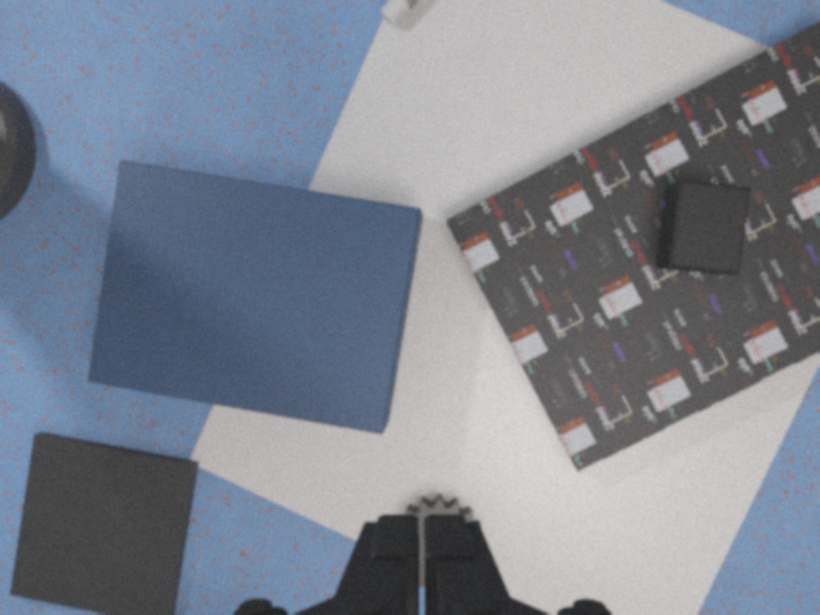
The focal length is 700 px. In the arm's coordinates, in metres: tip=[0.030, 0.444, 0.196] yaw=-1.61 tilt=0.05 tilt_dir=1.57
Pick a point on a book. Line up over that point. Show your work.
Book: pixel (599, 247)
Going straight down, the gripper lands at: (440, 390)
Gap right in the picture ≈ 0.077 m
Gap up in the picture ≈ 0.072 m
Picture right, in the arm's axes = (cos(yaw), sin(yaw)) = (cos(-1.61), sin(-1.61)) = (-0.039, -0.999)
Picture up, in the arm's axes = (-sin(yaw), cos(yaw)) = (0.999, -0.039)
Move = gap right × picture right + gap up × picture up = 0.077 × (-0.039, -0.999) + 0.072 × (0.999, -0.039) = (0.069, -0.080) m
Goal = tip + move = (0.030, 0.444) + (0.069, -0.080) = (0.099, 0.364) m
Length of the move = √(0.069² + (-0.080)²) = 0.106 m
Already lined up (within 0.02 m)? 0.106 ≥ 0.02, so no
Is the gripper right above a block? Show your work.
Block: pixel (703, 228)
Going straight down, the gripper lands at: (440, 390)
Gap right in the picture ≈ 0.119 m
Gap up in the picture ≈ 0.080 m
Picture right, in the arm's axes = (cos(yaw), sin(yaw)) = (cos(-1.61), sin(-1.61)) = (-0.039, -0.999)
Picture up, in the arm's axes = (-sin(yaw), cos(yaw)) = (0.999, -0.039)
Move = gap right × picture right + gap up × picture up = 0.119 × (-0.039, -0.999) + 0.080 × (0.999, -0.039) = (0.075, -0.122) m
Goal = tip + move = (0.030, 0.444) + (0.075, -0.122) = (0.105, 0.322) m
Length of the move = √(0.075² + (-0.122)²) = 0.143 m
Lined up (within 0.02 m)? 0.143 ≥ 0.02, so no
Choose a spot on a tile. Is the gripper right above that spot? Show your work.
Tile: pixel (103, 527)
Going straight down, the gripper lands at: (440, 390)
Gap right in the picture ≈ -0.178 m
Gap up in the picture ≈ -0.073 m
Picture right, in the arm's axes = (cos(yaw), sin(yaw)) = (cos(-1.61), sin(-1.61)) = (-0.039, -0.999)
Picture up, in the arm's axes = (-sin(yaw), cos(yaw)) = (0.999, -0.039)
Move = gap right × picture right + gap up × picture up = -0.178 × (-0.039, -0.999) + (-0.073) × (0.999, -0.039) = (-0.066, 0.181) m
Goal = tip + move = (0.030, 0.444) + (-0.066, 0.181) = (-0.036, 0.625) m
Length of the move = √((-0.066)² + 0.181²) = 0.193 m
Lined up (within 0.02 m)? 0.193 ≥ 0.02, so no
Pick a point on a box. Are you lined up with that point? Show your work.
Box: pixel (255, 297)
Going straight down, the gripper lands at: (440, 390)
Gap right in the picture ≈ -0.087 m
Gap up in the picture ≈ 0.050 m
Picture right, in the arm's axes = (cos(yaw), sin(yaw)) = (cos(-1.61), sin(-1.61)) = (-0.039, -0.999)
Picture up, in the arm's axes = (-sin(yaw), cos(yaw)) = (0.999, -0.039)
Move = gap right × picture right + gap up × picture up = -0.087 × (-0.039, -0.999) + 0.050 × (0.999, -0.039) = (0.053, 0.085) m
Goal = tip + move = (0.030, 0.444) + (0.053, 0.085) = (0.083, 0.529) m
Length of the move = √(0.053² + 0.085²) = 0.100 m
Lined up (within 0.02 m)? 0.100 ≥ 0.02, so no
